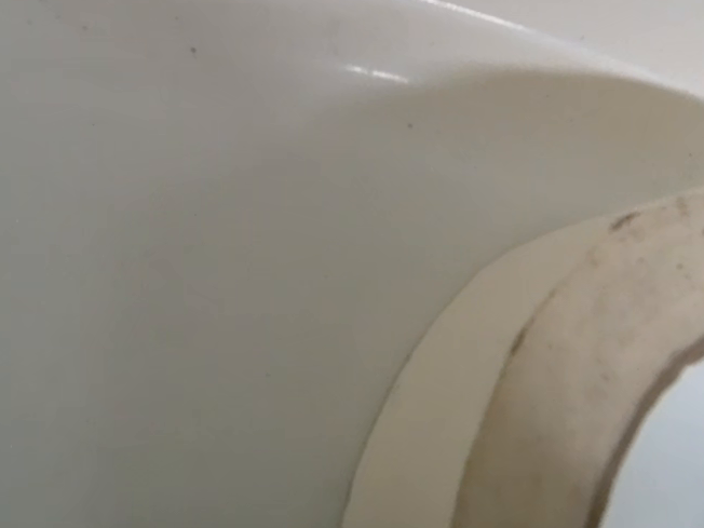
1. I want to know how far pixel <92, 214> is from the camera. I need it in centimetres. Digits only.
10.9
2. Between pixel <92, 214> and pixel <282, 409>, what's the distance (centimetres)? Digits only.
3.8
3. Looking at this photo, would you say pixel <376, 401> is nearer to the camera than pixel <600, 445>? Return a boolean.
false
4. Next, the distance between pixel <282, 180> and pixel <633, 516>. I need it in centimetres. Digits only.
8.3
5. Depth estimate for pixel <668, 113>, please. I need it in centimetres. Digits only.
12.4
